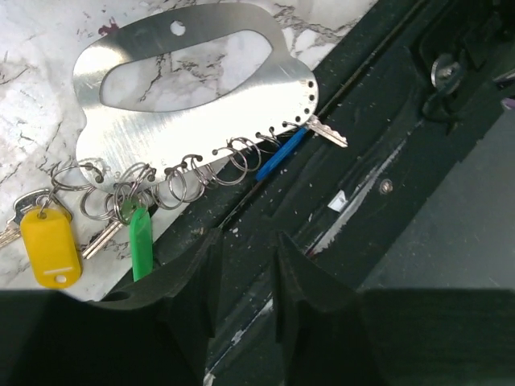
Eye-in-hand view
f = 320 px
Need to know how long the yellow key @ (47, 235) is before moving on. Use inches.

Best guess, 1.9in.

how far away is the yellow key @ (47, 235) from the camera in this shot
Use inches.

The camera is 6.4in from the yellow key @ (47, 235).

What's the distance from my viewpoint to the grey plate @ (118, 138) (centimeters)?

It's roughly 17.1cm from the lens.

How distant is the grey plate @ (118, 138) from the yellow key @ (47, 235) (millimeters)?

approx 62mm

